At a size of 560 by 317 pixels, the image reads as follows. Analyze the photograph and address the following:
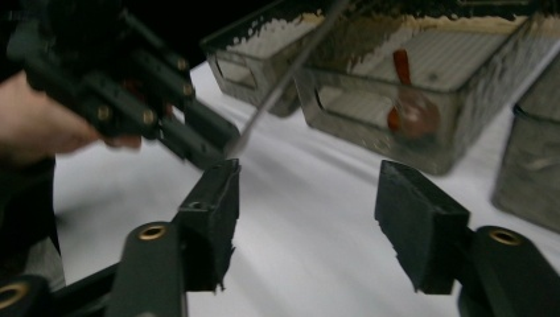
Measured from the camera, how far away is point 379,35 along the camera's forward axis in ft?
1.132

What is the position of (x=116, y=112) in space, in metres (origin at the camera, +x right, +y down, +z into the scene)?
(-0.091, -0.026, 0.160)

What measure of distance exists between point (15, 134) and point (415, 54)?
39.9 cm

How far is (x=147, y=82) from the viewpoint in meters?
0.186

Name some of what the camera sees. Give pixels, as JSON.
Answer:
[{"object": "knife", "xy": [271, 97]}]

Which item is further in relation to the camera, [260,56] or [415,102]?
[260,56]

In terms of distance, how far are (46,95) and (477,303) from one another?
0.214 meters

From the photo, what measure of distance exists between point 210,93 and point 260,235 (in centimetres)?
29.4

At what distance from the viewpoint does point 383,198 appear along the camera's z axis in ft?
0.316

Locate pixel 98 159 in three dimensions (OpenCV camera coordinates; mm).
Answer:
(-258, 1, 406)

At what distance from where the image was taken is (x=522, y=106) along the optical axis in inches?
5.77

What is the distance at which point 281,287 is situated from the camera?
0.626 ft

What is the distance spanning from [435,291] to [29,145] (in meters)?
0.258

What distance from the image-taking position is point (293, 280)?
19.2cm

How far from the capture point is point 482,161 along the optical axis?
21.5 centimetres

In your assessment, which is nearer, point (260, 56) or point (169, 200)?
point (169, 200)

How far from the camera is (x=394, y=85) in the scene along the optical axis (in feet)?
0.625

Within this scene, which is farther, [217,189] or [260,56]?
[260,56]
